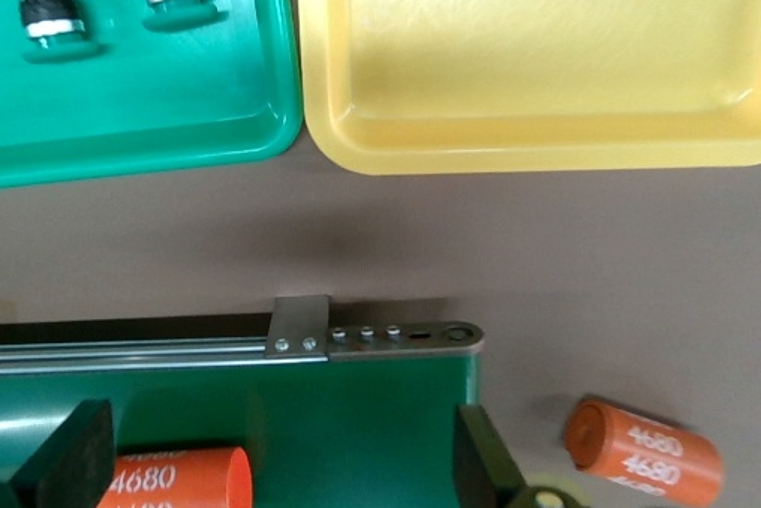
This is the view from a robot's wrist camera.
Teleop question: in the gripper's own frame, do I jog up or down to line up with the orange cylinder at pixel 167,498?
Go down.

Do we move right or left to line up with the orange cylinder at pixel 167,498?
Left for the orange cylinder at pixel 167,498.

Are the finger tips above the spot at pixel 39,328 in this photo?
No.

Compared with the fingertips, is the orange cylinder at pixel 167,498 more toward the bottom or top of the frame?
The orange cylinder at pixel 167,498 is closer to the bottom edge than the fingertips.

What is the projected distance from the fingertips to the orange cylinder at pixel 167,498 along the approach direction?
Estimated 130 millimeters.

